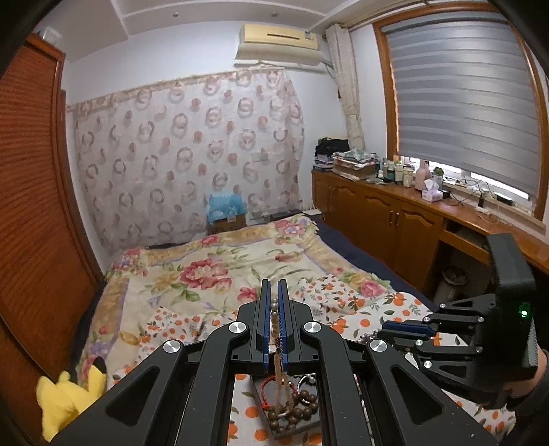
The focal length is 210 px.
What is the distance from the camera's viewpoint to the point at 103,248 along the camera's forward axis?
1.660m

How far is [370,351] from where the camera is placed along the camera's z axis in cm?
6.2

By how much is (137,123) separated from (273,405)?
83.23 inches

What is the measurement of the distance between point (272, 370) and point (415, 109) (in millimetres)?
2040

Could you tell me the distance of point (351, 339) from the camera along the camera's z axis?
34.4 centimetres

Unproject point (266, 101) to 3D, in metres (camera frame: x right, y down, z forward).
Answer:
(-0.079, -1.292, 1.782)

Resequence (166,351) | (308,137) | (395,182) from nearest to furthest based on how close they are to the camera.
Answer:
(166,351) < (395,182) < (308,137)

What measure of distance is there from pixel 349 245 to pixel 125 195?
76.35 inches

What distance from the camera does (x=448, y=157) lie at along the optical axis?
1160 millimetres

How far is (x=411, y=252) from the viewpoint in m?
1.269

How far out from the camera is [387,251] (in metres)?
1.497

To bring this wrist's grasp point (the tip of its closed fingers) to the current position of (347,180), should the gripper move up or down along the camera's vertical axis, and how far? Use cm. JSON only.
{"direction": "up", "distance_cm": 51.0}

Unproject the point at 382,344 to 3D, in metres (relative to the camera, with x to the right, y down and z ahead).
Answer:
(0.041, 0.042, 0.064)

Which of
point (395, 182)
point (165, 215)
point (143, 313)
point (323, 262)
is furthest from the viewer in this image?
point (165, 215)

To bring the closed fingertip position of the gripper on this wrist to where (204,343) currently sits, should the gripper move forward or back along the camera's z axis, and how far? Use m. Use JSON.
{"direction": "back", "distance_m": 0.063}

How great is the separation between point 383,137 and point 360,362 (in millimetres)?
2135

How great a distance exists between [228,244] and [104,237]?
1.476m

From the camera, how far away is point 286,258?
1.131 meters

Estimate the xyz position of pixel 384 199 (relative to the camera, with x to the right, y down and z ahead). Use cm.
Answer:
(82.4, -25.3, 142.3)

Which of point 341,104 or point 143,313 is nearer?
point 143,313

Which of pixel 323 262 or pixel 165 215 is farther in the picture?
pixel 165 215

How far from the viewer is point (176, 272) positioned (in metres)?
1.070

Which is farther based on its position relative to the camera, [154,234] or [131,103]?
[154,234]

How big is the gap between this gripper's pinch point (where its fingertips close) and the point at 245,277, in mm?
905

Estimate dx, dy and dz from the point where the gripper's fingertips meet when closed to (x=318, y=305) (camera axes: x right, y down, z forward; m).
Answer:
(0.145, 0.200, 0.517)

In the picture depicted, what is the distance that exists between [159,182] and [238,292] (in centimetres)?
141.9

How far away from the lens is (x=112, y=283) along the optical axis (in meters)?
0.890
